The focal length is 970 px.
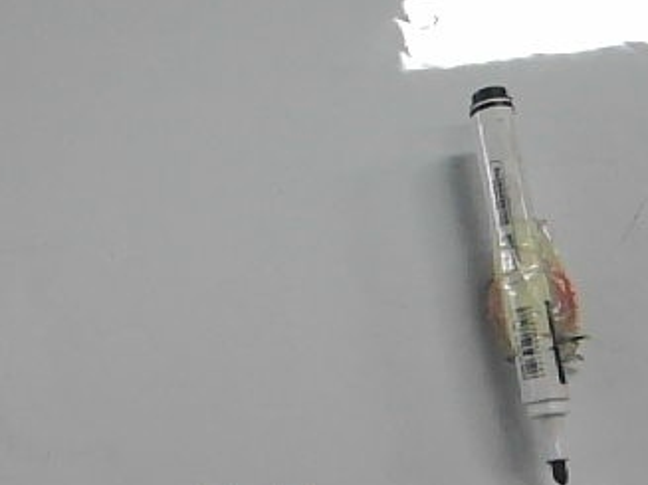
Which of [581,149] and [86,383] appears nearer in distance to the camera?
[86,383]

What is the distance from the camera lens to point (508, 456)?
1.079ft

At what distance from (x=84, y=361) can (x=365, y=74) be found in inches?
6.08

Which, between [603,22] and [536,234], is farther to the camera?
[603,22]

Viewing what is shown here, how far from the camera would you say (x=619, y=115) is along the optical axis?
1.240ft

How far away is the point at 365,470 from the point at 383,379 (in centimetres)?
3.2

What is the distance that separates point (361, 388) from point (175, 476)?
7.0cm

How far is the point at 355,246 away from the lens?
1.174ft

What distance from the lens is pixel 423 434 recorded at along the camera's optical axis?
332 mm

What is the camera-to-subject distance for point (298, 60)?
0.39m

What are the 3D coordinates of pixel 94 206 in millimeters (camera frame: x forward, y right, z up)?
(364, -87, 13)

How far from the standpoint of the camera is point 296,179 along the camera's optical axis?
1.208 ft

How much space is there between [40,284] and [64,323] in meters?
0.02

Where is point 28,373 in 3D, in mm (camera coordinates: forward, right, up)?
(338, -105, -46)

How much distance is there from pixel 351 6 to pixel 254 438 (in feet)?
0.58

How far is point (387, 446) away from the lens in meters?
0.33

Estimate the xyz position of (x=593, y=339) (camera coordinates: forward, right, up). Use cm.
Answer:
(34.4, 9.2, -3.4)

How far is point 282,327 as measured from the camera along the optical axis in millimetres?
345

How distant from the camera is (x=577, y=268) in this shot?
35.4 cm

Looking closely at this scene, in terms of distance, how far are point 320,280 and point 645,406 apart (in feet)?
0.39

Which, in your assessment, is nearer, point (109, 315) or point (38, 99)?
point (109, 315)
